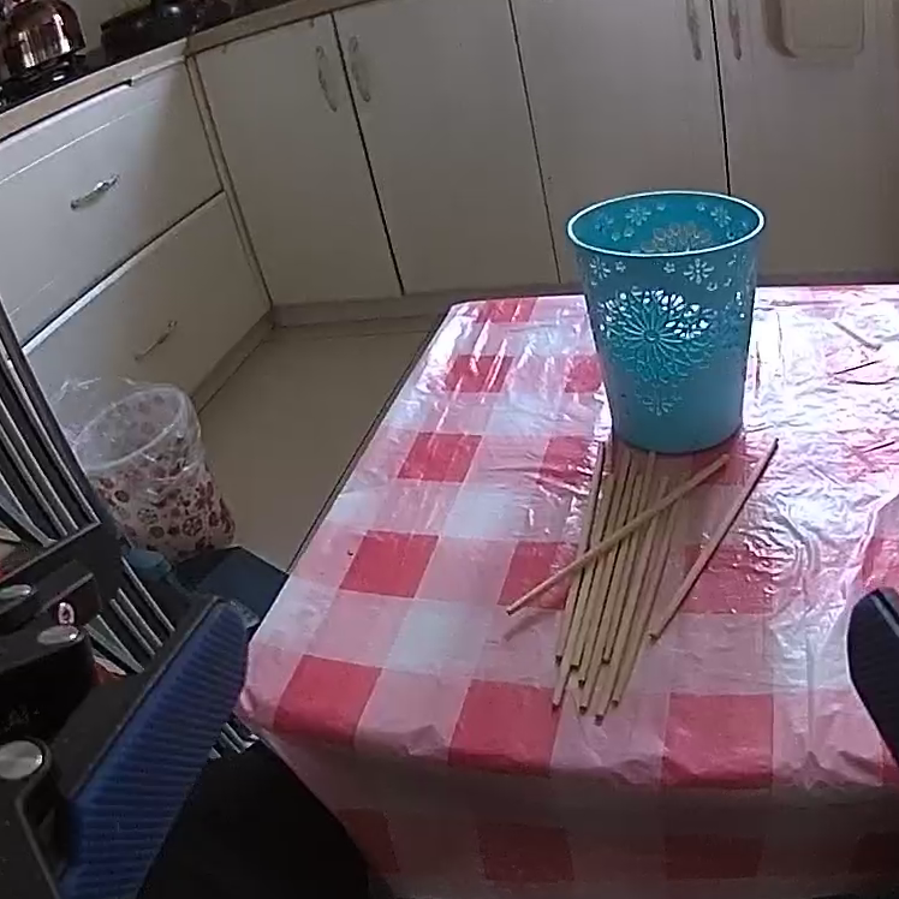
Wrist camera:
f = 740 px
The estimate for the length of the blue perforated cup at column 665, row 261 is 20 cm.
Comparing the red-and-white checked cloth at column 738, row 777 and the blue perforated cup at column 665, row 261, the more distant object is the blue perforated cup.
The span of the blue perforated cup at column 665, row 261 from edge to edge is 11 cm.
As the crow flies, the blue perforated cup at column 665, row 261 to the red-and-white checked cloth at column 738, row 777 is 29 cm.
